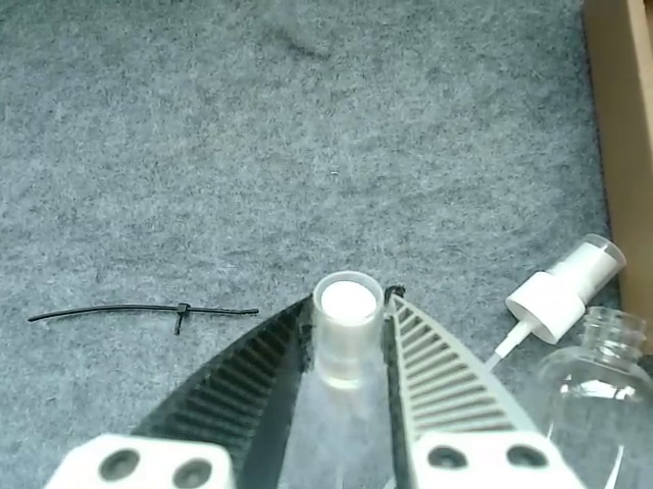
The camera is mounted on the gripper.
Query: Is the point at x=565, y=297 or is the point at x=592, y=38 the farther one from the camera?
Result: point at x=592, y=38
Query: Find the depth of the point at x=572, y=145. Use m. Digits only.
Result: 0.195
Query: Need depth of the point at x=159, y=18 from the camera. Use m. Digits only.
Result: 0.239
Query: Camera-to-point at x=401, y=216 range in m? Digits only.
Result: 0.201
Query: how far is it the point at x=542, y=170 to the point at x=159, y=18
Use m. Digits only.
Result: 0.201
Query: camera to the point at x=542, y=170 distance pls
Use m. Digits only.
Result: 0.195
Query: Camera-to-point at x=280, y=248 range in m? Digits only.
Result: 0.207
